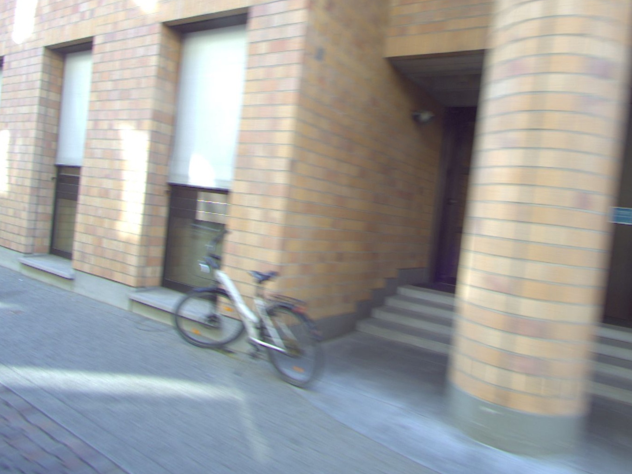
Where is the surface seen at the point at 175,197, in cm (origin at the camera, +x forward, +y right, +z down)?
(609, -179, -49)

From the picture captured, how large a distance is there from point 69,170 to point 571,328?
25.7 feet

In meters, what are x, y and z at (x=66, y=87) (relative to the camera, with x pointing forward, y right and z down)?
(7.66, -3.94, -2.30)

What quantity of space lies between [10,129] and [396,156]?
6.52 metres

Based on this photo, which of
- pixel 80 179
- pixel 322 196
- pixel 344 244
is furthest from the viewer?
pixel 80 179

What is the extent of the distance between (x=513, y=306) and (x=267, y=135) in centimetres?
281

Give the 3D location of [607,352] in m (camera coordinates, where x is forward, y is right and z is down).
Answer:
(4.91, 3.29, 1.26)

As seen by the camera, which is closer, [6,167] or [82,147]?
[82,147]

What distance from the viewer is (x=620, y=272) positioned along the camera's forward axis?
19.7ft

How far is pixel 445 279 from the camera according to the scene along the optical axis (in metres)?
7.85

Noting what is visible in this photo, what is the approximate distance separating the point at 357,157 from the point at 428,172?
86.7 inches

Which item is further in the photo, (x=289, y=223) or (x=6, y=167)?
(x=6, y=167)

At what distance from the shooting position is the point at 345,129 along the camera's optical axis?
204 inches

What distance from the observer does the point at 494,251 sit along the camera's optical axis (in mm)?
3204

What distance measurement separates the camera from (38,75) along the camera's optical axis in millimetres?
7620

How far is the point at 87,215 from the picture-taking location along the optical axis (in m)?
6.58

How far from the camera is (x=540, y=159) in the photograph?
9.88ft

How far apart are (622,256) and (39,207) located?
8.86 m

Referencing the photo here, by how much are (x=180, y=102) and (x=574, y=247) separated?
16.0 ft

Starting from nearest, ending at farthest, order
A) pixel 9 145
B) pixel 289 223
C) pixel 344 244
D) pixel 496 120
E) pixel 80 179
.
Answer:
1. pixel 496 120
2. pixel 289 223
3. pixel 344 244
4. pixel 80 179
5. pixel 9 145

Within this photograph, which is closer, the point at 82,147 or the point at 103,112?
the point at 103,112

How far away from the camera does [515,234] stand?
310 centimetres

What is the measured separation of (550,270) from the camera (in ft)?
9.87
